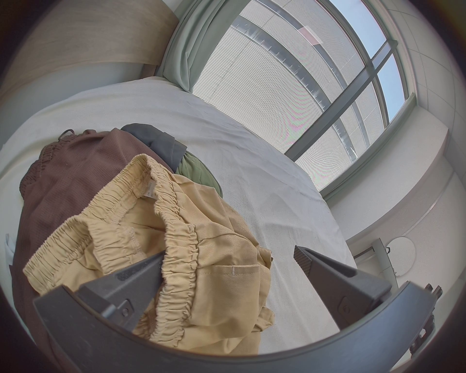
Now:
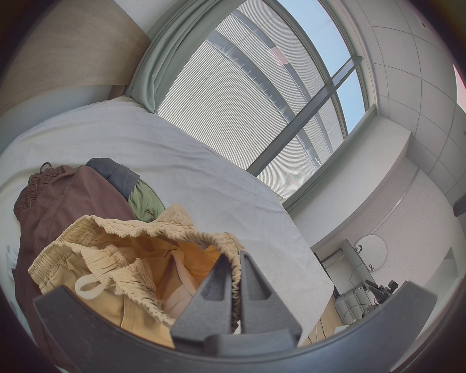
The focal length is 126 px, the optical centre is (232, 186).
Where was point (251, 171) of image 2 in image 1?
[288, 156]
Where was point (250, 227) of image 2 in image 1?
[299, 214]
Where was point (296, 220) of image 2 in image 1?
[332, 212]
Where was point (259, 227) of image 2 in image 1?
[306, 215]
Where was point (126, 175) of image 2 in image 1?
[172, 143]
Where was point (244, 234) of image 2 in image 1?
[295, 221]
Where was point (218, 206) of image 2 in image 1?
[269, 188]
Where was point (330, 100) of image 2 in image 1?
[370, 84]
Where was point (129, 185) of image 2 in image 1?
[176, 155]
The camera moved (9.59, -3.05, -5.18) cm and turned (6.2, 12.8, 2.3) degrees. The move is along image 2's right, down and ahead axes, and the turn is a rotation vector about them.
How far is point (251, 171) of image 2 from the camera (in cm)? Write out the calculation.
Same point in image 1: (288, 156)
Lens distortion: small
With the camera's turn undone = (288, 156) rotated by (-6.2, -12.8, -2.3) degrees = (255, 170)
Disparity in x = 255 − 251 = 4 px, too small to triangulate
Depth by eye ≈ 163.4 cm
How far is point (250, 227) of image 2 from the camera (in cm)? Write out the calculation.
Same point in image 1: (299, 214)
Lens distortion: too large to triangulate
Depth by eye ≈ 60.4 cm
